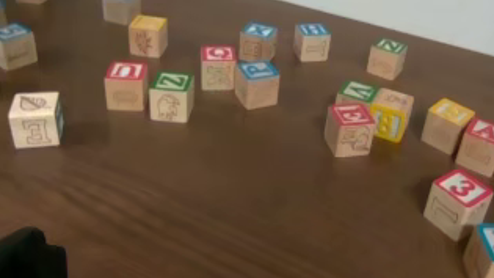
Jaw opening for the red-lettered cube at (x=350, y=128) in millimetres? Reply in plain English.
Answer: Looks like 40 mm.
